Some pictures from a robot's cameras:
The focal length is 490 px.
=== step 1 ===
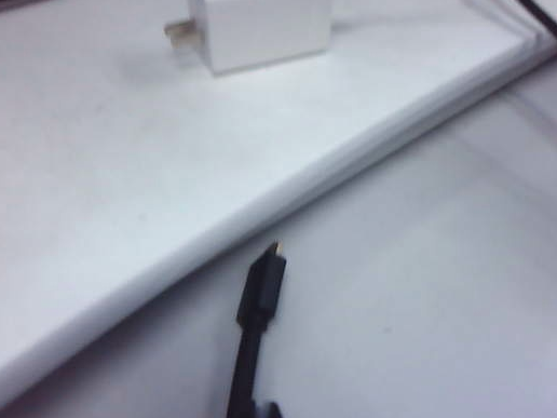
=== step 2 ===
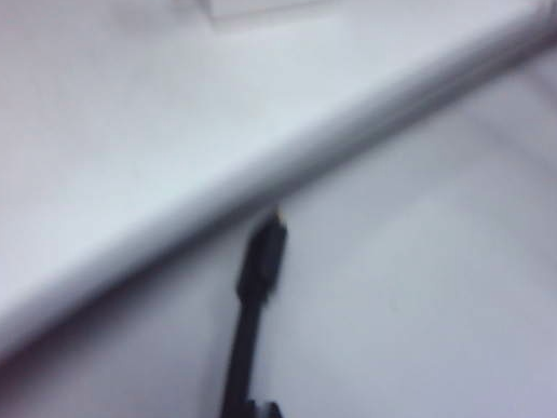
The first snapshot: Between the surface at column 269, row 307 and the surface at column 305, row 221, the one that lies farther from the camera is the surface at column 305, row 221.
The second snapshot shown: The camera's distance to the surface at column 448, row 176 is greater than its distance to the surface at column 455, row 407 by 7 cm.
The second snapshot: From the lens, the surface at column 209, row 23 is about 24 cm away.
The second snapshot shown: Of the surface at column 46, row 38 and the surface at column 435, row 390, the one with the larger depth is the surface at column 46, row 38.
